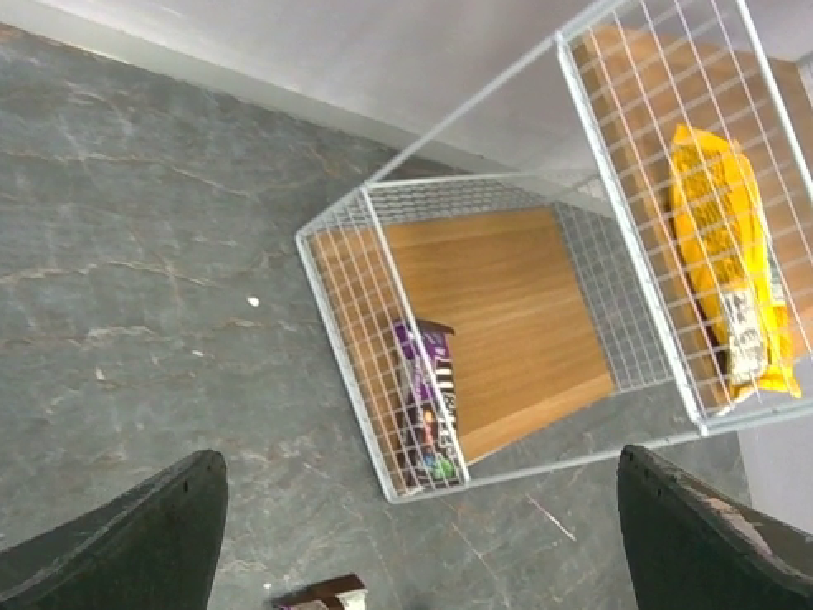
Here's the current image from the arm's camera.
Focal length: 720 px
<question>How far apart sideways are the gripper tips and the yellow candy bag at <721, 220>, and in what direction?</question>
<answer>13.7 centimeters to the right</answer>
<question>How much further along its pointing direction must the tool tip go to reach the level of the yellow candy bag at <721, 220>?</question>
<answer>17.8 centimeters</answer>
